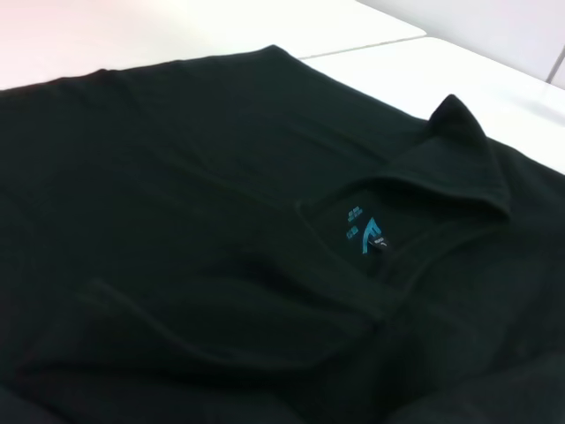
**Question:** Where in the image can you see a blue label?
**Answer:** 368,231

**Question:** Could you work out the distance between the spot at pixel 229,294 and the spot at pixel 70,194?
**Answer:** ~0.117 metres

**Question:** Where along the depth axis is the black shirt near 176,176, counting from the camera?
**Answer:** Estimated at 0.360 metres.

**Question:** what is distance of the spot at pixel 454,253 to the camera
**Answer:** Approximately 0.360 metres.

